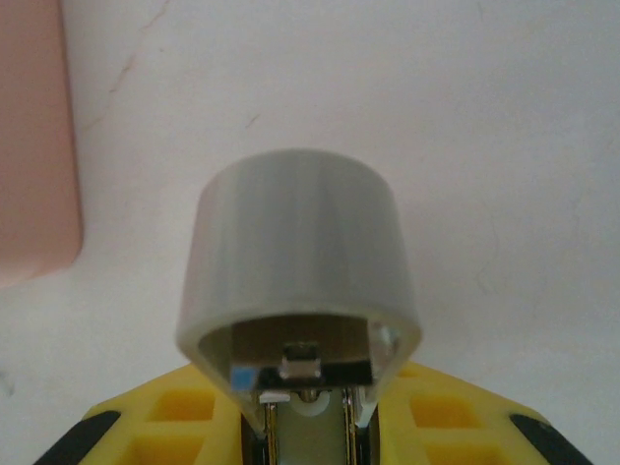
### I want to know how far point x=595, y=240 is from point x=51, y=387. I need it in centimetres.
About 21.4 cm.

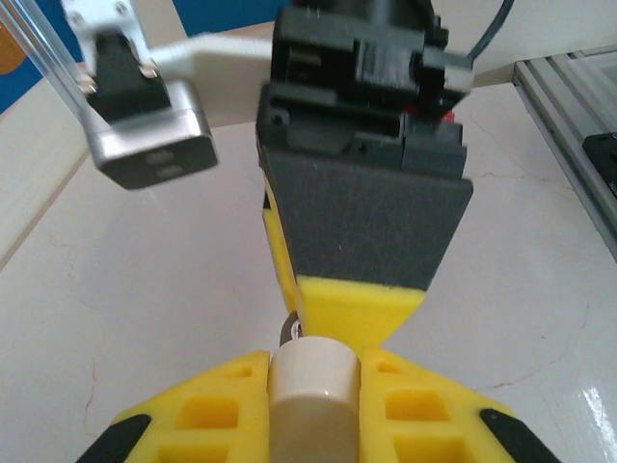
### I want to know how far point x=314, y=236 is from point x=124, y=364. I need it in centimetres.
About 34.4 cm.

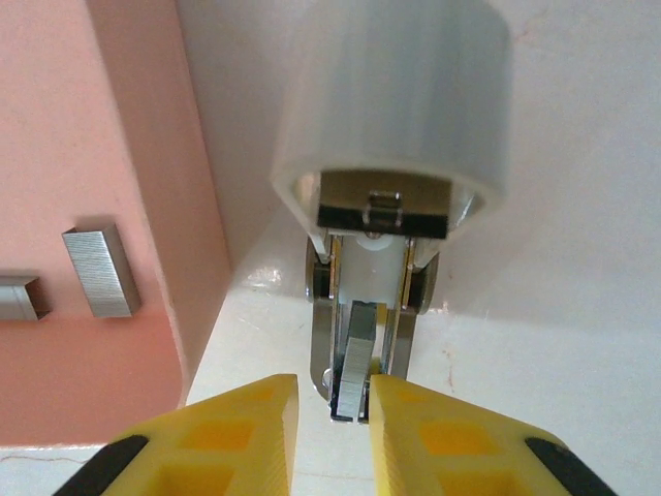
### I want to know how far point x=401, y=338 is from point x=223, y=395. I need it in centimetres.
About 4.7 cm.

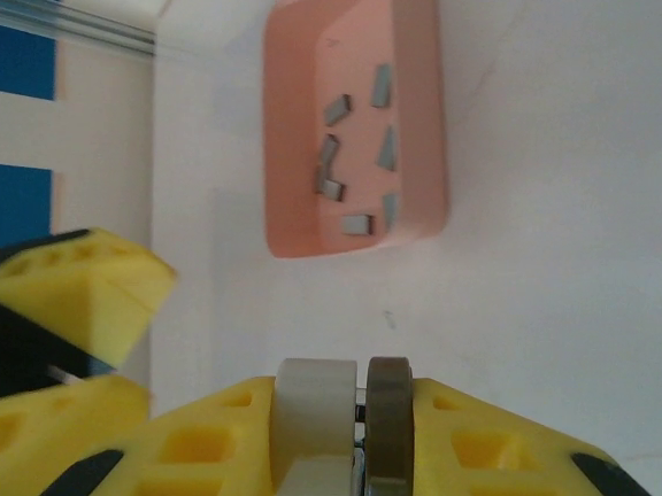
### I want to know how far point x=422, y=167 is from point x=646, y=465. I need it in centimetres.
About 15.2 cm.

